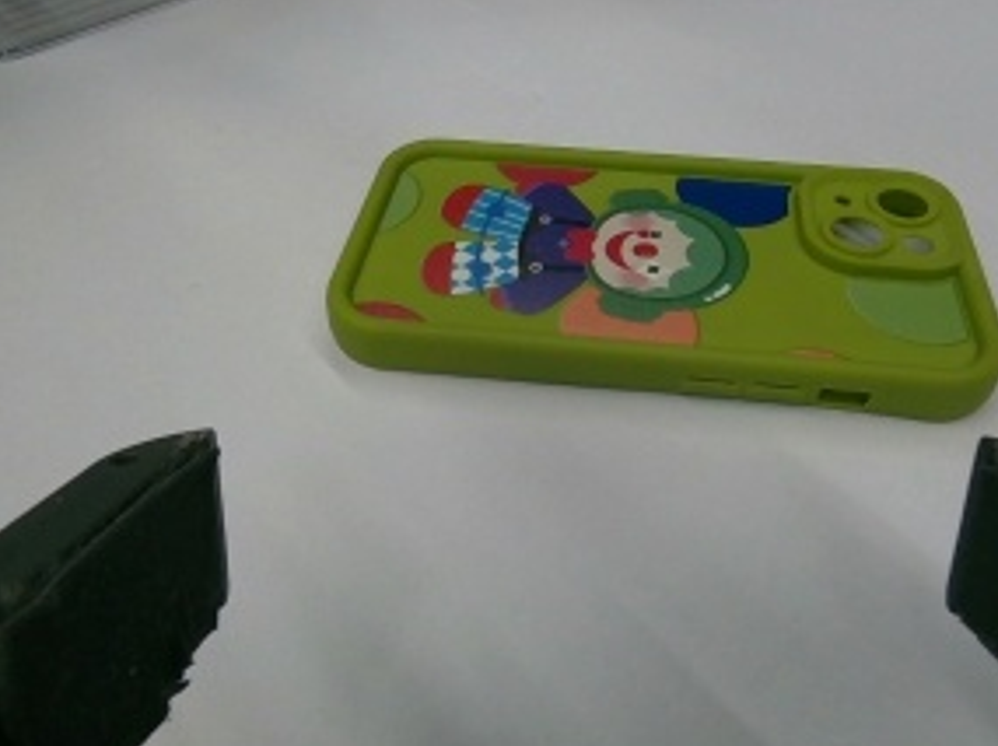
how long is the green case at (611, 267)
15.0 cm
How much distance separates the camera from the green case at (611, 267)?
18.3 cm
